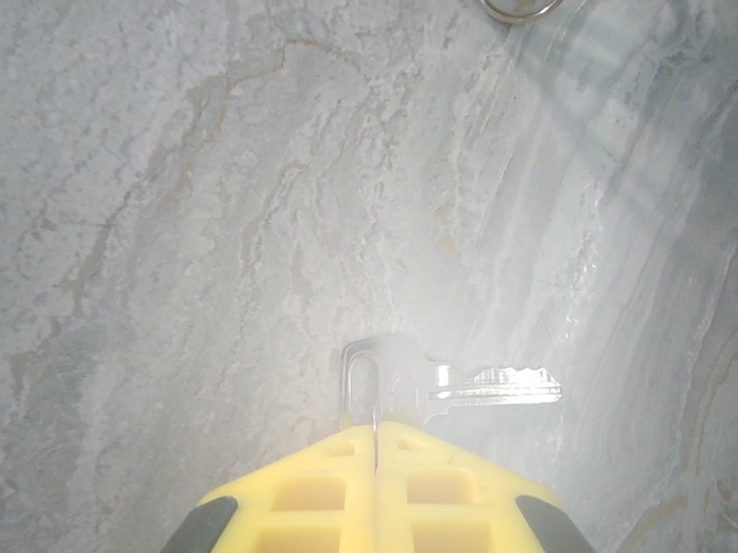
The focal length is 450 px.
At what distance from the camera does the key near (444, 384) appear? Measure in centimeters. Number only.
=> 10.6
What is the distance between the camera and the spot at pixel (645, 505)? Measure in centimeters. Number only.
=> 11.0
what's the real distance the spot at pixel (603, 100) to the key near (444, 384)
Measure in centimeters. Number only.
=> 7.9
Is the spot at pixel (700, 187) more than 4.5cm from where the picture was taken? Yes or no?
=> Yes.
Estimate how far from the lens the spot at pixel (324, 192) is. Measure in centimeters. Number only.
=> 10.3
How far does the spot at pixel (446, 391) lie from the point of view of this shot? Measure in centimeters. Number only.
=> 10.6
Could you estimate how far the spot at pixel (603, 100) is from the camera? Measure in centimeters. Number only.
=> 10.9
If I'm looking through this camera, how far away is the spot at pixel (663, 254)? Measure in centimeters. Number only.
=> 11.0
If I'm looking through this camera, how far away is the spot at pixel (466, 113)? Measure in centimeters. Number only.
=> 10.6
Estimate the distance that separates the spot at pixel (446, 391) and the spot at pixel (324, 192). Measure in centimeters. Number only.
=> 5.4
